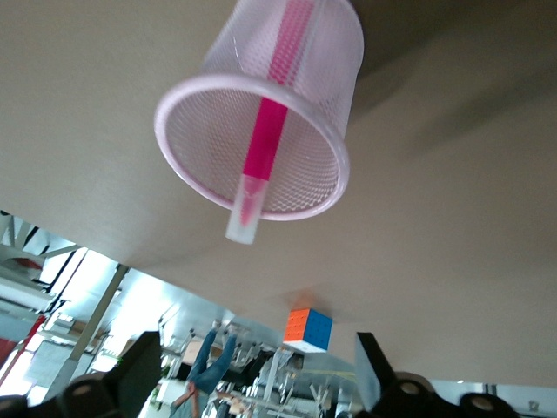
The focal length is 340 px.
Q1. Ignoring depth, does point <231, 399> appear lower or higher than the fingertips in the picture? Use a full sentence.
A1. In the picture, point <231, 399> appears lower than the fingertips.

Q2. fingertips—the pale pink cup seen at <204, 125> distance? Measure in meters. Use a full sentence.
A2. The Euclidean distance from the gripper fingertips to the pale pink cup seen at <204, 125> is 0.114 m.

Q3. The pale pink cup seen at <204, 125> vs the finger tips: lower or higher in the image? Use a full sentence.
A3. The pale pink cup seen at <204, 125> is higher in the image.

